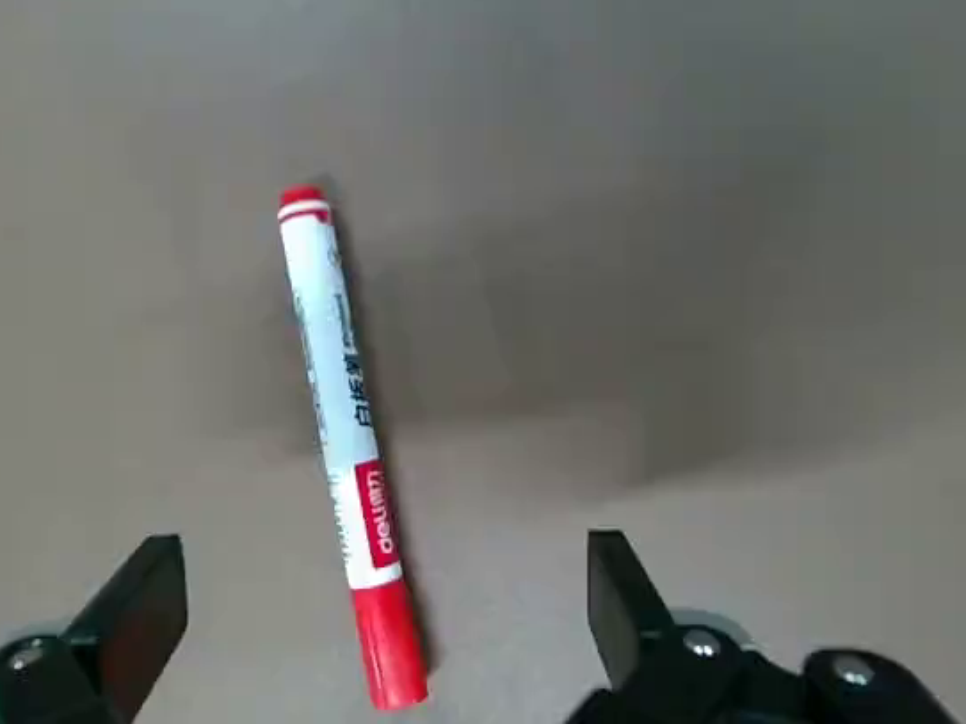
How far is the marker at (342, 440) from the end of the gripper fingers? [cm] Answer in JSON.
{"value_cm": 4.1}
